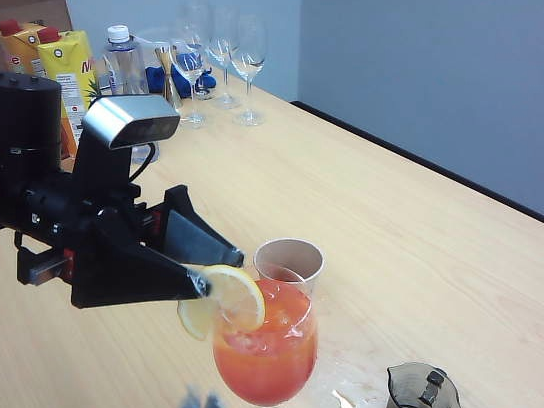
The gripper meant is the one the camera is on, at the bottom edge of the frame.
Q1. Determine the axial distance between the fingertips and the lemon slice at (234,294).
a) 6.6 inches
b) 11.0 inches
A1. a)

